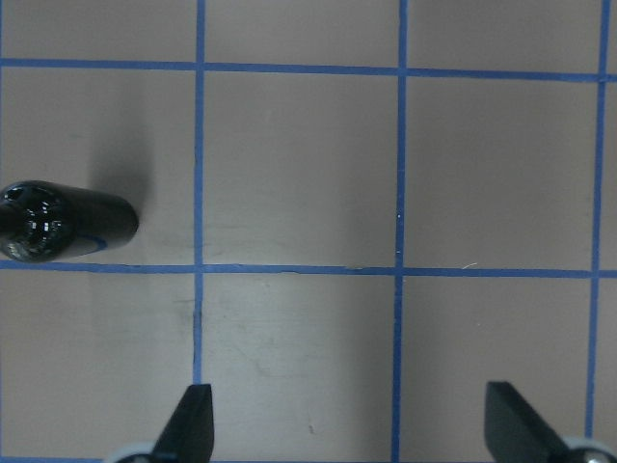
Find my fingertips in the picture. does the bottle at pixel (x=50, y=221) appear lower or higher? higher
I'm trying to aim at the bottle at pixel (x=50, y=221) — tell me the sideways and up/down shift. 230 mm to the left and 45 mm up
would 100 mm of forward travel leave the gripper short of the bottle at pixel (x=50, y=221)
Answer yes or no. yes
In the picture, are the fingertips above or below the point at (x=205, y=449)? above
